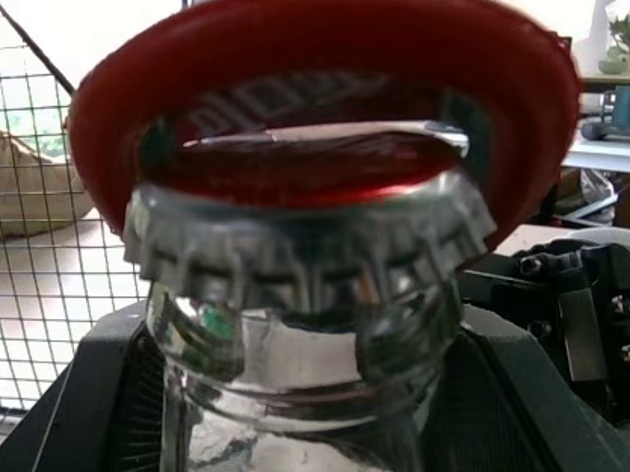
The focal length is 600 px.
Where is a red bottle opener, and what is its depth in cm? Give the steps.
Location: (458, 80)
Endpoints: (77, 99), (576, 117)
Apparent size = √((576 - 77)² + (117 - 99)²) = 499 px
Actual size ≈ 5.0 cm
Distance from the camera = focal length × actual size / apparent size = 600 × 5.0 / 499 = 6.0 cm
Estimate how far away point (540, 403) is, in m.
0.07
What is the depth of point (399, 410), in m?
0.07
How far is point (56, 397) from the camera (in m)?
0.07
